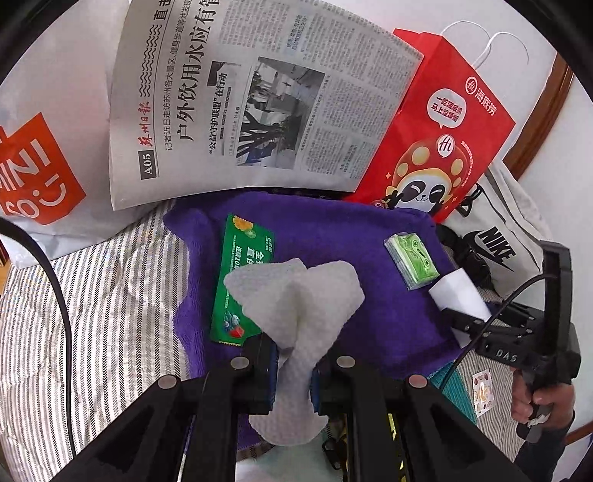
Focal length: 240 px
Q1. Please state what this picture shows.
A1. A black gripper holds a white cloth above a purple cloth, with packets, bags and a newspaper nearby.

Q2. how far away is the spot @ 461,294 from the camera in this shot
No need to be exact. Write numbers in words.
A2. Twenty centimetres

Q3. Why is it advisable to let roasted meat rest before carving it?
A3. Resting helps the meat retain its juices when it is carved.

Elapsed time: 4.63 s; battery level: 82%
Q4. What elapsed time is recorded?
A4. 4.63 s

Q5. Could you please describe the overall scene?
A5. A purple cloth lies on a striped, quilted fabric, with a green packet and a small light green pack resting on it. A newspaper and several printed bags, one of them red with a cartoon panda, are arranged along the far side. A black gripper in the foreground holds a white cloth, while a hand at the right holds another black device gripping a white item.

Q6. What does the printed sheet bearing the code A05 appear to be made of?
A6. Newsprint paper

